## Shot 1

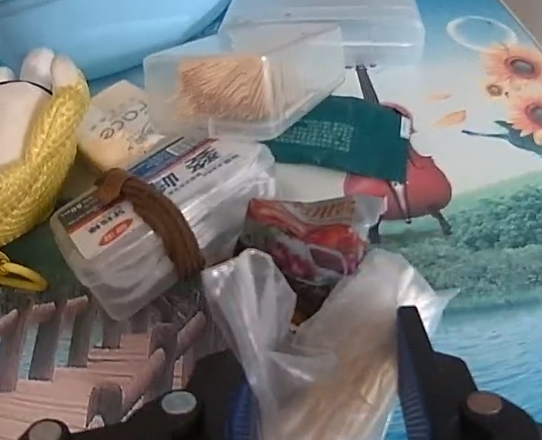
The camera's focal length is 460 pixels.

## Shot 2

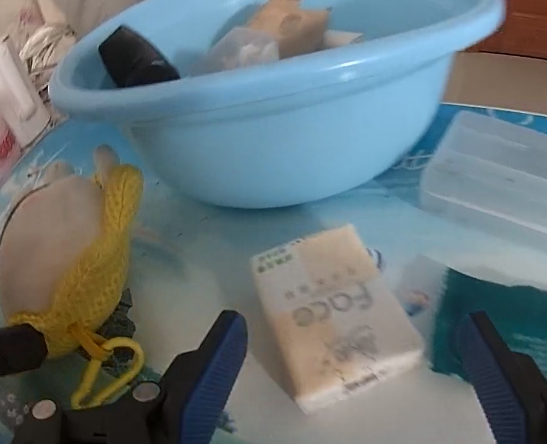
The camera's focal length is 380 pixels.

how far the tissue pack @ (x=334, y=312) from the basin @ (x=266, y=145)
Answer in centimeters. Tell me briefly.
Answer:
That's roughly 6.8 cm.
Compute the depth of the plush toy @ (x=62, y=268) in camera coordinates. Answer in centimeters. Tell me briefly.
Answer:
Roughly 12.5 cm.
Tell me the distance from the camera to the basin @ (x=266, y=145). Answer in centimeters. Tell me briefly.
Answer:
That's 14.5 cm.
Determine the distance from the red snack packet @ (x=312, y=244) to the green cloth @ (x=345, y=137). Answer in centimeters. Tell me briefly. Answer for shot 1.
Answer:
Around 8.1 cm, point to point.
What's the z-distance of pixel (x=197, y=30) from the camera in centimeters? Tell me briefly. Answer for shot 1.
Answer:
It's roughly 26.5 cm from the lens.
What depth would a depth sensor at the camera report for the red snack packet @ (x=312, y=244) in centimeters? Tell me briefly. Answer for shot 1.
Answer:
13.0 cm from the camera.
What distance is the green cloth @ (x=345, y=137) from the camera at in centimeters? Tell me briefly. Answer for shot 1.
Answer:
Roughly 19.5 cm.
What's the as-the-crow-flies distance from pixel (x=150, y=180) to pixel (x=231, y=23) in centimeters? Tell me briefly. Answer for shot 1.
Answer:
Roughly 12.8 cm in a straight line.
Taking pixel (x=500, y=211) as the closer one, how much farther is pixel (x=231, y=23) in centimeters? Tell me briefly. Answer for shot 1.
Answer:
Looks like 7.1 cm.
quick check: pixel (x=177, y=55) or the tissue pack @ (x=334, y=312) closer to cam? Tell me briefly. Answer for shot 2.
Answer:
The tissue pack @ (x=334, y=312) is nearer.
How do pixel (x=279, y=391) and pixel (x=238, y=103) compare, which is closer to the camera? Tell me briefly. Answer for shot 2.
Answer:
Going with pixel (x=238, y=103).
